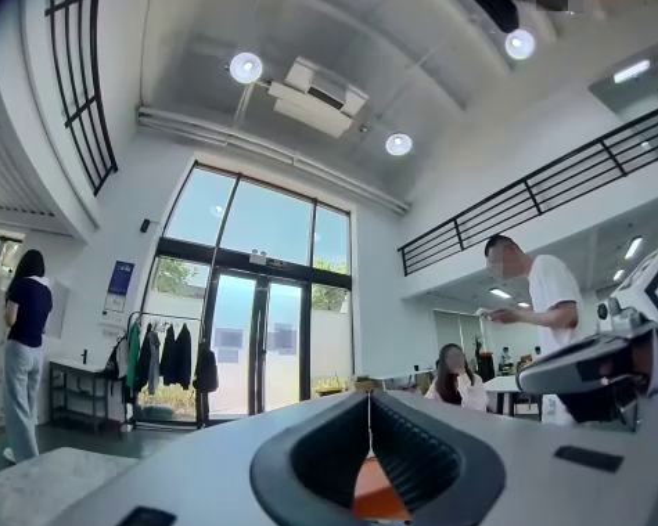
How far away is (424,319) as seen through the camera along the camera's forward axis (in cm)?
446.0

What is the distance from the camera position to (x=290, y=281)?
371.2cm

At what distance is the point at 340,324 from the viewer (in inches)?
149.31

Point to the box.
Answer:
[378,500]

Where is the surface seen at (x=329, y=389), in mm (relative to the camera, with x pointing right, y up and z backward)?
(-63, -2090, -3085)

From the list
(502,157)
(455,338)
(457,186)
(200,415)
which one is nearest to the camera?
(200,415)

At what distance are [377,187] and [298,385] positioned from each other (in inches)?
188.32

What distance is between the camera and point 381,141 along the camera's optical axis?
4.612 m

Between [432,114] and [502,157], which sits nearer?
[502,157]

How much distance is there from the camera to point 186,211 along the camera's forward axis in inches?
130.30

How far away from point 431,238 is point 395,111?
2.920 m

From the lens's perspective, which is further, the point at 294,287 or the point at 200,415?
the point at 294,287

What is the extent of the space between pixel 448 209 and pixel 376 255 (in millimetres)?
1818

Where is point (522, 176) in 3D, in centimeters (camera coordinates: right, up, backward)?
(315.8, 163.3, -254.2)

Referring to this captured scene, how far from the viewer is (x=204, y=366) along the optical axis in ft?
7.672

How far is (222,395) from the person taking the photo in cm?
254.4

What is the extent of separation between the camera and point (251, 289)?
3.361 meters

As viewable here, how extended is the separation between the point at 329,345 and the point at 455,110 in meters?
5.632
